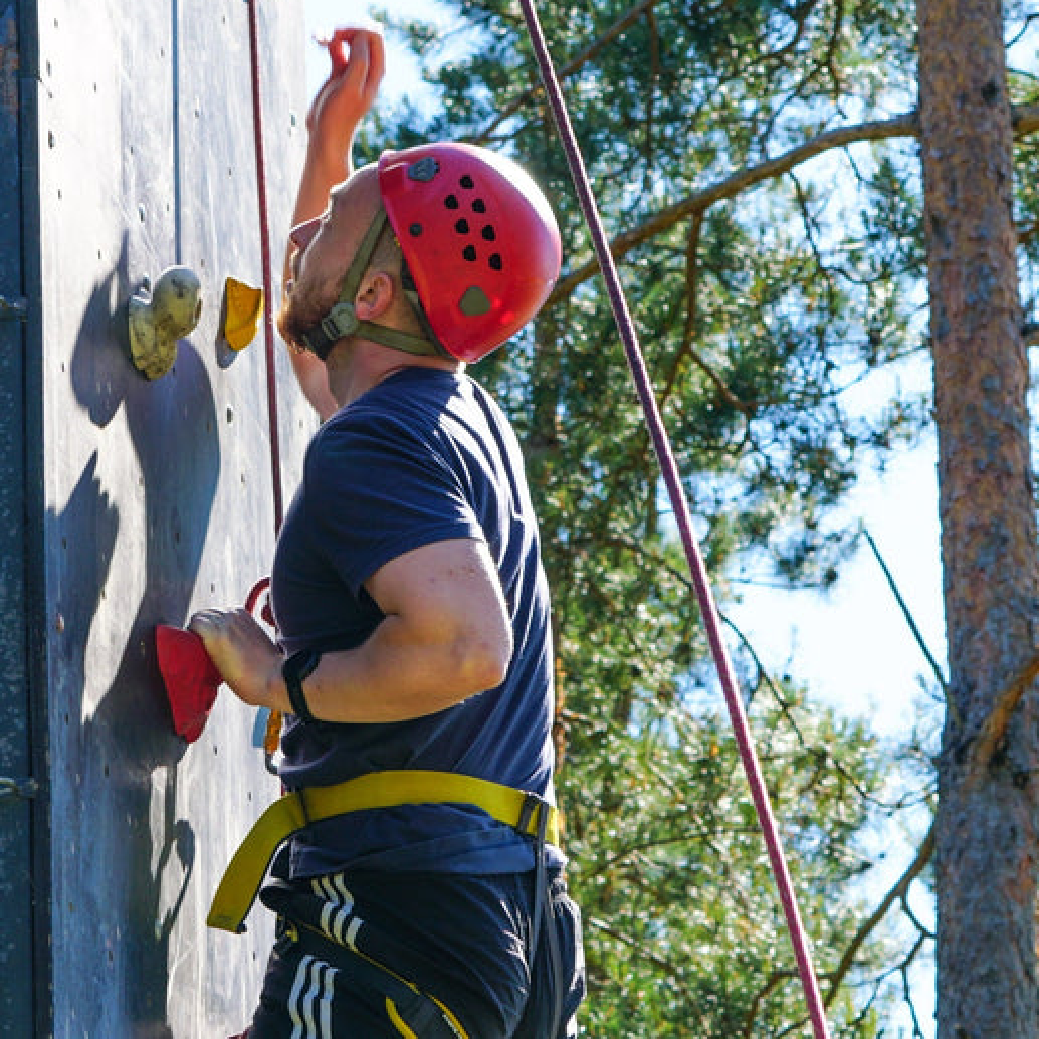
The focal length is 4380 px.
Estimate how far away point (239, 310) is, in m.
5.891
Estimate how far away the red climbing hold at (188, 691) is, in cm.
520.3
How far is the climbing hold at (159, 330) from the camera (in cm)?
522.3
